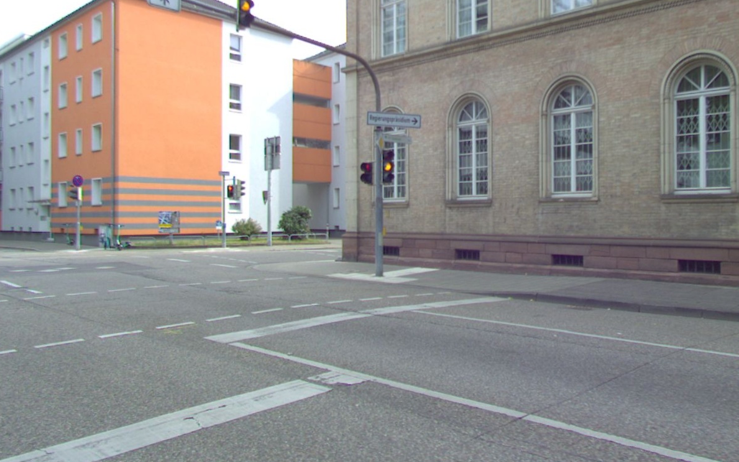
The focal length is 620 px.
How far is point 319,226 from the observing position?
43763mm

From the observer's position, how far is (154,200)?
33029 millimetres

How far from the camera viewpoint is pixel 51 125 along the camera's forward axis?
3895cm

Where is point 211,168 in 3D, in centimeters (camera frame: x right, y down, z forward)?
(-847, -334, 3502)

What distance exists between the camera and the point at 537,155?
14624 millimetres

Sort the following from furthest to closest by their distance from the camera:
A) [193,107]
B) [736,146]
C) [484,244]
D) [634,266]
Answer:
[193,107]
[484,244]
[634,266]
[736,146]

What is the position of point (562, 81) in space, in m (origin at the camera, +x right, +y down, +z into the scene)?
(4.58, -3.43, 14.14)

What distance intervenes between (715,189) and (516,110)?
5129mm

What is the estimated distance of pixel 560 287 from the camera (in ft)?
39.2

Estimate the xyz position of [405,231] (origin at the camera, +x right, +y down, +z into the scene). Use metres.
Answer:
(1.08, -0.01, 18.02)

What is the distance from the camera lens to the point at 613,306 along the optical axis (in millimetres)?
10053

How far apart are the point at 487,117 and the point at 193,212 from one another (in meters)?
22.5

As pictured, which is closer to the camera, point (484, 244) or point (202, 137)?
point (484, 244)

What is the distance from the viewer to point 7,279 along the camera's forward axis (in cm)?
1559

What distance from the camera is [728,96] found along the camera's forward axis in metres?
13.0

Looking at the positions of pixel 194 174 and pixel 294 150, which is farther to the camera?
pixel 294 150

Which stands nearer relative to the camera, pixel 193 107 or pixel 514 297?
pixel 514 297

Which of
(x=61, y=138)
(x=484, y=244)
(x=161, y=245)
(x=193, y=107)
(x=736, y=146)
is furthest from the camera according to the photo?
(x=61, y=138)

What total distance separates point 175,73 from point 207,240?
28.7ft

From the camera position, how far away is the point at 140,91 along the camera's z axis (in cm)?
3244

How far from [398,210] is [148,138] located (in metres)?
19.3

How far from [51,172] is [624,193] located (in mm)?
35522

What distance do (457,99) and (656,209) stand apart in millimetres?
6195
